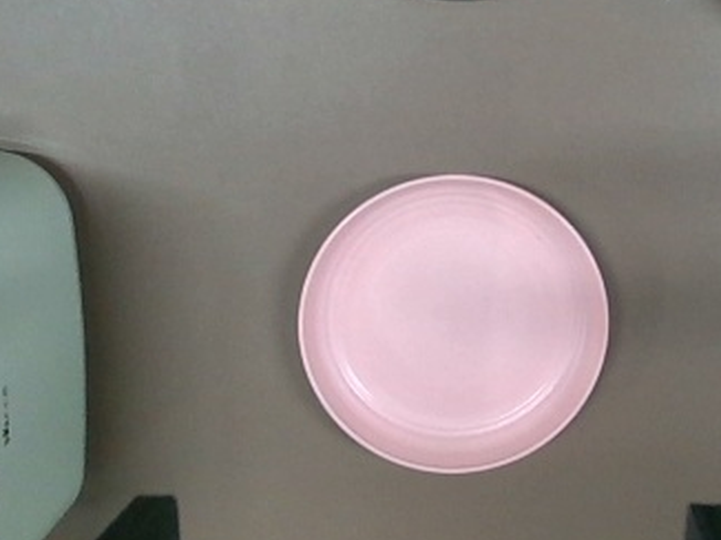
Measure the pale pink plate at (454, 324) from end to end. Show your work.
Physical span ≈ 20.2 cm
Endpoints: (297, 324), (609, 324)
Span in the image = 609 - 297 = 312 px
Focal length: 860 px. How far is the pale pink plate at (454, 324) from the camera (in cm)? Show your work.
Depth = focal length · physical span / span in the image = 860 · 20.2 / 312 = 55.7 cm
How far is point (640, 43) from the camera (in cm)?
54.6
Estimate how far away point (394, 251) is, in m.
0.56
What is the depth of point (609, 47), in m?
0.55
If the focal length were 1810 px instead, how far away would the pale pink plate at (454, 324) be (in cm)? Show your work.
Depth = focal length · physical span / span in the image = 1810 · 20.2 / 312 = 117.2 cm
